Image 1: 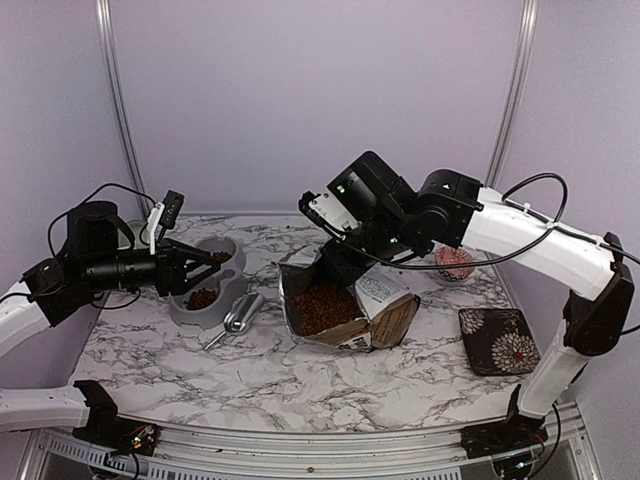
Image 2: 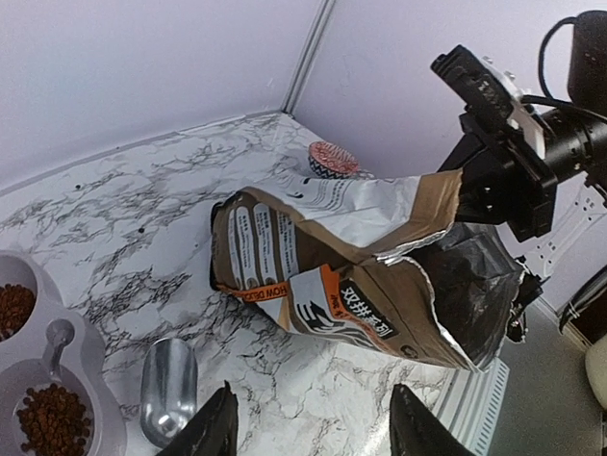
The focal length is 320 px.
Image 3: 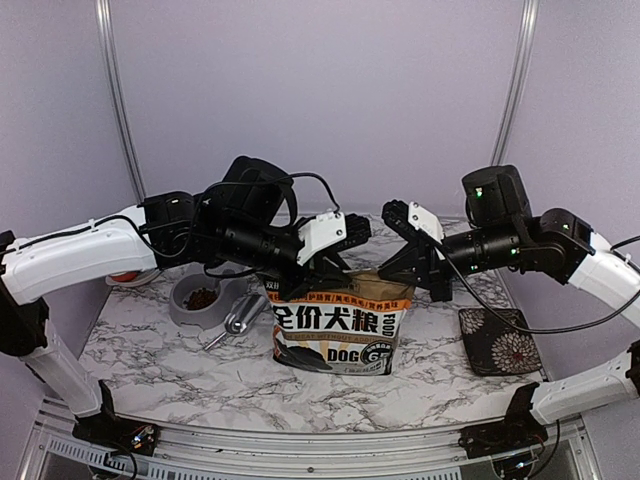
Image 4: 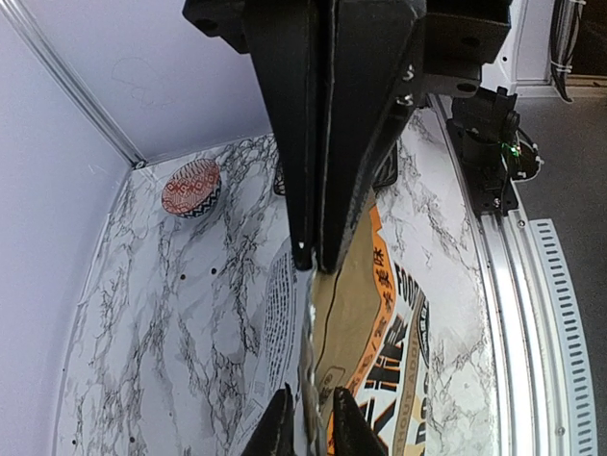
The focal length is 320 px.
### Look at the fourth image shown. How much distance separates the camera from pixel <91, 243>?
62.4 cm

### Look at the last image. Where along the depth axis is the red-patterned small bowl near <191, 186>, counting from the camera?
58.1 cm

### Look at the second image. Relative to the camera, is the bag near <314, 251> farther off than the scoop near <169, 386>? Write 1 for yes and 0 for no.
0

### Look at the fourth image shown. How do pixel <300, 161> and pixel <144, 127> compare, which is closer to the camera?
Pixel <300, 161>

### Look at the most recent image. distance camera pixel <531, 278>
33.9 cm

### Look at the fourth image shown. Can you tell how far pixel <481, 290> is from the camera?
35.4 cm

